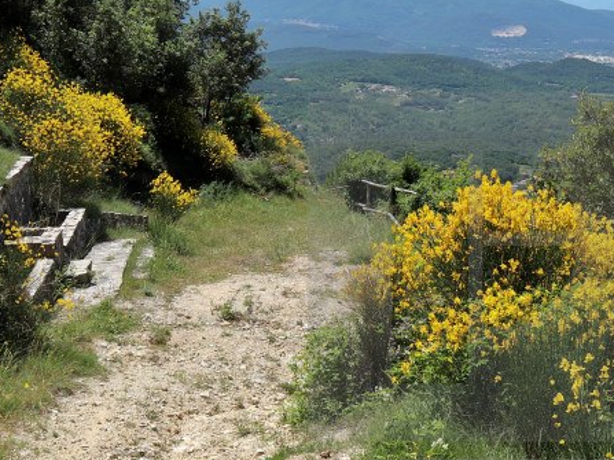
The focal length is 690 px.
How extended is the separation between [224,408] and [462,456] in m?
2.94

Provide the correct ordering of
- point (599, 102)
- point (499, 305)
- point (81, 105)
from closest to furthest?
point (499, 305), point (599, 102), point (81, 105)

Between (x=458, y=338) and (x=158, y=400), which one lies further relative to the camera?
(x=158, y=400)

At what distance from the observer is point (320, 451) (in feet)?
19.8

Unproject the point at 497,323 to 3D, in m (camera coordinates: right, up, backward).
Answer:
(1.57, -0.77, -5.49)

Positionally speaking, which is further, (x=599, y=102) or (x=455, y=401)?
(x=599, y=102)

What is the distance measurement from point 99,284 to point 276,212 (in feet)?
26.4

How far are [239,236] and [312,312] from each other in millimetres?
5079

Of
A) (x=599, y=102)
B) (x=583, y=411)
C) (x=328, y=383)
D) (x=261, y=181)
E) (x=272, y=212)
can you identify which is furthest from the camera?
(x=261, y=181)

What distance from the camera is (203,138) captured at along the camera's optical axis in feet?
65.9

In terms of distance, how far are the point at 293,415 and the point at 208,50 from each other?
18008 millimetres

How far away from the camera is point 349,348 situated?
7252 millimetres

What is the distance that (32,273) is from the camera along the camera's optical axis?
9.50 metres

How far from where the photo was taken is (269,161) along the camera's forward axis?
2330cm

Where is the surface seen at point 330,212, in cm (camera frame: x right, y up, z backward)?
(71, 46, -1833)

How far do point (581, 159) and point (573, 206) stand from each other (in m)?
3.65

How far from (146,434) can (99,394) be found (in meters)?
0.84

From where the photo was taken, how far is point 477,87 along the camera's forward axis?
2680 inches

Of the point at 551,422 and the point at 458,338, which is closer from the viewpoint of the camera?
the point at 551,422

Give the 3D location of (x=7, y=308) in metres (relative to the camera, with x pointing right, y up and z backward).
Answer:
(-2.95, -0.82, -8.11)

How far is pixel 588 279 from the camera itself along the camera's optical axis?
5.80 metres

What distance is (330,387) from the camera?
23.1ft

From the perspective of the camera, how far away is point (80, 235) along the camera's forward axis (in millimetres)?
12168
